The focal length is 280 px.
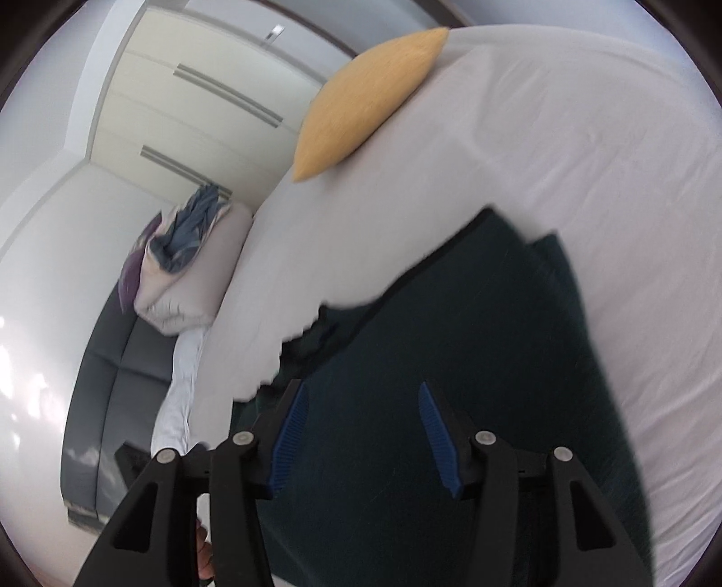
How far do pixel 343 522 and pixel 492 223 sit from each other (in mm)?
236

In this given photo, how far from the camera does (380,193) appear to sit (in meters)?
0.326

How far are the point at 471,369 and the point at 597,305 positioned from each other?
80 millimetres

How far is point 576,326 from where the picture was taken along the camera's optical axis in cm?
10.5

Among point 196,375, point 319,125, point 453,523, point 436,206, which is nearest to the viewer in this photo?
point 453,523

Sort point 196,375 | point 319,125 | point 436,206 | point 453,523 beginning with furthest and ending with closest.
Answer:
point 196,375, point 319,125, point 436,206, point 453,523

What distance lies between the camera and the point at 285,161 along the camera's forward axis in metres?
1.537

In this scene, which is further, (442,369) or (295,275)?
(295,275)

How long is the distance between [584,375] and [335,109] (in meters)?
0.492

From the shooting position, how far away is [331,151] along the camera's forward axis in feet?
1.365

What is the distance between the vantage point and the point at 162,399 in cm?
106.6

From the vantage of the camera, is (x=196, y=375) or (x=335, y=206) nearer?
(x=335, y=206)

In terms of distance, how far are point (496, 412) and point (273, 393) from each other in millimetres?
250

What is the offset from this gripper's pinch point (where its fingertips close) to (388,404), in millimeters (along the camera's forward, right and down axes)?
(49, 16, 28)

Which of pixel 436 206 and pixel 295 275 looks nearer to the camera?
pixel 436 206

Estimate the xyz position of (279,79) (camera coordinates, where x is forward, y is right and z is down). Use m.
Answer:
(1.108, -0.473, -1.304)

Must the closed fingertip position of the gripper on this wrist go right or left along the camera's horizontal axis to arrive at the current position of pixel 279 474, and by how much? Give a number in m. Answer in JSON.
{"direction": "left", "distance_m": 0.026}

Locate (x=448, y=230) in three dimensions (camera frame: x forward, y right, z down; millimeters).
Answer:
(212, 70, -65)

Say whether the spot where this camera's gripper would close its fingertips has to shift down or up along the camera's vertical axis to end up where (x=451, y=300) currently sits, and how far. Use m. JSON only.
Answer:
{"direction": "up", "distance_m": 0.042}

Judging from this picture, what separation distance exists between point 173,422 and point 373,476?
1.080 meters

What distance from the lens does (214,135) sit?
1.292 metres

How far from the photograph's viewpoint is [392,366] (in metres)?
0.190

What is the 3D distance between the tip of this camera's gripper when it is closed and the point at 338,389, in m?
0.099

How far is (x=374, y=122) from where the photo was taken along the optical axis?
40.4cm

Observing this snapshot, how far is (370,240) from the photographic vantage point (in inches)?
11.79

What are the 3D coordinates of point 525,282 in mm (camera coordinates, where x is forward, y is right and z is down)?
(136, 92, -15)

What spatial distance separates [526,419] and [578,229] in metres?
0.112
